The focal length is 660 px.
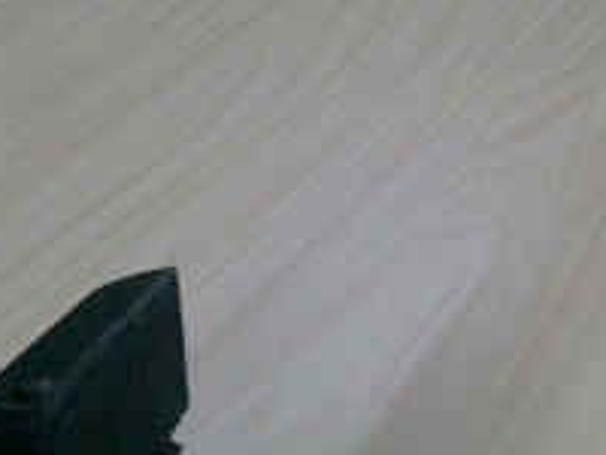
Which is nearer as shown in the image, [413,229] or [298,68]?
[413,229]

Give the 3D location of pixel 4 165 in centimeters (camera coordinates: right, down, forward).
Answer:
(-12.7, -2.6, 30.1)

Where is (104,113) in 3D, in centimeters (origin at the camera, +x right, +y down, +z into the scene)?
(-8.9, -5.1, 31.6)

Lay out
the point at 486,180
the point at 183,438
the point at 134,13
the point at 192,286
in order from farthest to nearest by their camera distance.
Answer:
1. the point at 134,13
2. the point at 486,180
3. the point at 192,286
4. the point at 183,438

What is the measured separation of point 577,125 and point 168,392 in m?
0.256

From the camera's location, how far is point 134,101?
31.9 cm

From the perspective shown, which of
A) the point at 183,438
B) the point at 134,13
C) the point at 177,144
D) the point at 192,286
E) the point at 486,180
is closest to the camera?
the point at 183,438

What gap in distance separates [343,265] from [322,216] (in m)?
0.025

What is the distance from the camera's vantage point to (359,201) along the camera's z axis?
0.903ft

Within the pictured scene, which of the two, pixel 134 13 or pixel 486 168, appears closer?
pixel 486 168

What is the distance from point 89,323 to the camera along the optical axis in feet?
0.271

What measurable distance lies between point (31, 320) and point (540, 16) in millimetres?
281

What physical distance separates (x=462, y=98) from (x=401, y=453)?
0.562ft

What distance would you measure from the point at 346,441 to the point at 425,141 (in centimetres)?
14.0

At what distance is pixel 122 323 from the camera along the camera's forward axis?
83mm

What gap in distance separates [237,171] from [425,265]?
0.302ft

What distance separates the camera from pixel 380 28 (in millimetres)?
341

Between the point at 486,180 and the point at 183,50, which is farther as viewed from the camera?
the point at 183,50

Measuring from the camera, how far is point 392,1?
0.354 m

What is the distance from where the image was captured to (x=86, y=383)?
73 millimetres

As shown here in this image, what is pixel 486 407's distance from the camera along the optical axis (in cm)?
21.7

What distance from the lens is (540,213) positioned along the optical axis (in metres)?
0.264

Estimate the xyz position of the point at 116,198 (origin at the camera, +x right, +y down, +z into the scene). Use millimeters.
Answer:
(-76, -11, 285)
